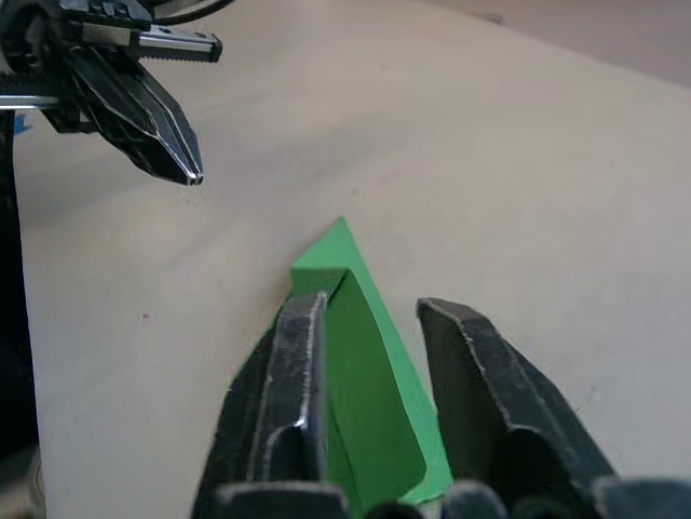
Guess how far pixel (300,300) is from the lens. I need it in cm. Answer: 8.6 centimetres
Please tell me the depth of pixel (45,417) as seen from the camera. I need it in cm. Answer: 18.5 centimetres
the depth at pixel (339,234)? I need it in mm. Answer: 214 millimetres
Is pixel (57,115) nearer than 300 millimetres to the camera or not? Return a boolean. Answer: true
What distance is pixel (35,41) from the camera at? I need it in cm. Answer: 17.4 centimetres
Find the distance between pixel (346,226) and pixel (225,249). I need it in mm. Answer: 68 millimetres
